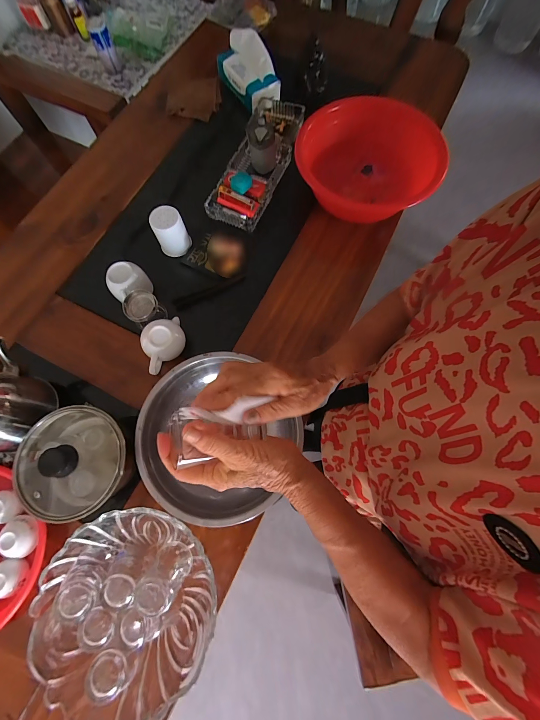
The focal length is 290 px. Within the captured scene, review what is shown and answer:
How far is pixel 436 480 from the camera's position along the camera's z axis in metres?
0.25

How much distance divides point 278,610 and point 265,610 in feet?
0.16

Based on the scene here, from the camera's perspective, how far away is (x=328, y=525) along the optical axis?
0.856 ft

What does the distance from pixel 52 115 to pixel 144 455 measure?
1.43 meters

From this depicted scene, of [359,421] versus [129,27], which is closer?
[359,421]

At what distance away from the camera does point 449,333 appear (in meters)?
0.25

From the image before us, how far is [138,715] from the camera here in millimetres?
337

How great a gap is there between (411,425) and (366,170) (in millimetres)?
636

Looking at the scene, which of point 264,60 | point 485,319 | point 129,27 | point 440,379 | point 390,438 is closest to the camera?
point 485,319

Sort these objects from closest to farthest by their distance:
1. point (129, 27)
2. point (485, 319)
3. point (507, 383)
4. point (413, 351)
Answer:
point (507, 383) → point (485, 319) → point (413, 351) → point (129, 27)

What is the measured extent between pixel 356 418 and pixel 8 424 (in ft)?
1.75

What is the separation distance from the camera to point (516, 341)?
19.7 centimetres

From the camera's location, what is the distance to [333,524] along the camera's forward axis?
0.26 metres

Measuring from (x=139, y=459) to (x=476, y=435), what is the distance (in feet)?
1.47

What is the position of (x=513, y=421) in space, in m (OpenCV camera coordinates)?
(0.161, 0.041, 0.192)

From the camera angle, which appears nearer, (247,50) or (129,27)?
(247,50)

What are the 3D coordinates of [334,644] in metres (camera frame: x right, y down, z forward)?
(0.225, 0.988, 1.002)

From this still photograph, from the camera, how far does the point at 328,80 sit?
74.4cm

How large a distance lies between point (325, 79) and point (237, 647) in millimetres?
1750

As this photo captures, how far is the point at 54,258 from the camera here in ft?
2.06

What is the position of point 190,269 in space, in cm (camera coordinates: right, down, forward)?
(-17.1, -19.4, 62.1)

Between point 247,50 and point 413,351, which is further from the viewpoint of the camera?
point 247,50

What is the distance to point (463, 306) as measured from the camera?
0.843ft
